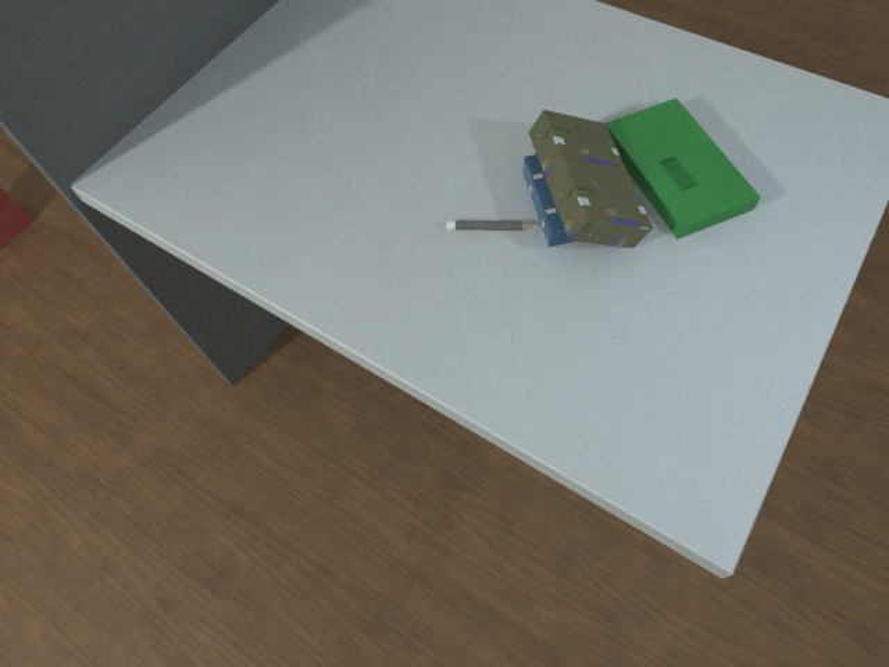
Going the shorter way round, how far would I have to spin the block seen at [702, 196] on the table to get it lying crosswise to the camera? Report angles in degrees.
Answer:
around 68 deg
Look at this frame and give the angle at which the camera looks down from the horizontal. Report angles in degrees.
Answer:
around 62 deg
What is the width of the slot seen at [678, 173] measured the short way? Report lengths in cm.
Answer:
around 2.0 cm
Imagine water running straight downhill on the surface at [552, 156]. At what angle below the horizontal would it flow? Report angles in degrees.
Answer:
around 63 deg
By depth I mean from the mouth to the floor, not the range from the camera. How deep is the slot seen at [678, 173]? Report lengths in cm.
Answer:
around 0.8 cm
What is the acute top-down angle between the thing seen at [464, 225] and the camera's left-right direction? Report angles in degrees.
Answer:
around 3 deg
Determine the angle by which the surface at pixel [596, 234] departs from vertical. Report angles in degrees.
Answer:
around 0 deg
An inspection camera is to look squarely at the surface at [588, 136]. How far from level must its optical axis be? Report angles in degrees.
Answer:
around 63 deg
